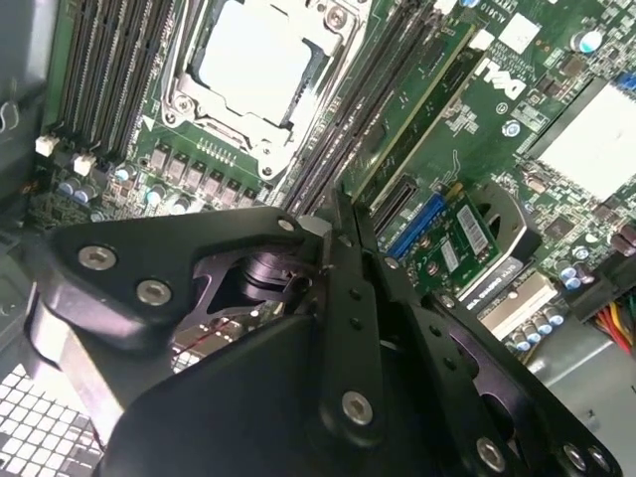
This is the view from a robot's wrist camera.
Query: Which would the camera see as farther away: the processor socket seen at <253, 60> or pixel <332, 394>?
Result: processor socket seen at <253, 60>
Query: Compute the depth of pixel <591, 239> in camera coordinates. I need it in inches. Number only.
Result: 8.6
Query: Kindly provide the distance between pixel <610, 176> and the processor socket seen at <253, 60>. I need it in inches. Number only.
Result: 7.0
